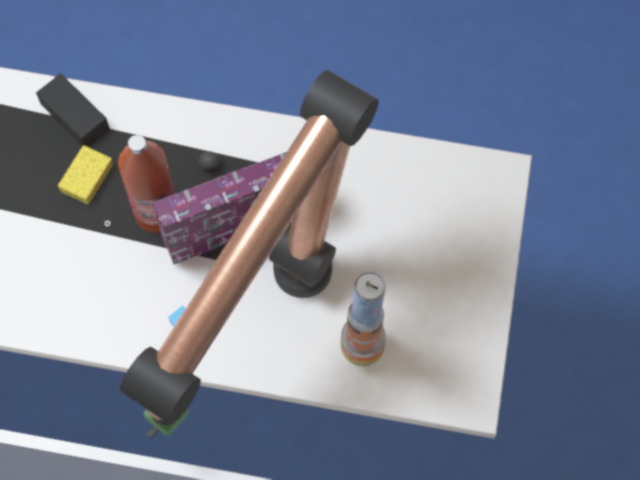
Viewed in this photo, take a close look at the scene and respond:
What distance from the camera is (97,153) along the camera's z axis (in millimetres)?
2483

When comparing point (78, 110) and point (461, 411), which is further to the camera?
point (78, 110)

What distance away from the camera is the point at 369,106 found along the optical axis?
1.957 meters

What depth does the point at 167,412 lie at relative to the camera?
1935mm

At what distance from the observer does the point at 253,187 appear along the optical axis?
228.4 cm

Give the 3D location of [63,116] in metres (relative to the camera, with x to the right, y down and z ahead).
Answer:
(-0.523, -0.252, 2.493)

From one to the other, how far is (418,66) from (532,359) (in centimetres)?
94.0

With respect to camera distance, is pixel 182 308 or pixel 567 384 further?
pixel 567 384

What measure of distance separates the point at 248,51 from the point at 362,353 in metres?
1.569

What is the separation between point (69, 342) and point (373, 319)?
619 mm

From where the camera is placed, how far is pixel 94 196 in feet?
8.142

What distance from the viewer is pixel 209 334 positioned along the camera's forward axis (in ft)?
6.424

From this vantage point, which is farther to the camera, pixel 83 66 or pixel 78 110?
pixel 83 66

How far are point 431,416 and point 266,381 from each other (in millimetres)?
321

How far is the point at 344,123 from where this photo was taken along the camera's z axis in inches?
76.88

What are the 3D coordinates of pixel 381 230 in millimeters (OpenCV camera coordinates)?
(124, -19, 2462)

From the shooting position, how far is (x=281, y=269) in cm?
239.0
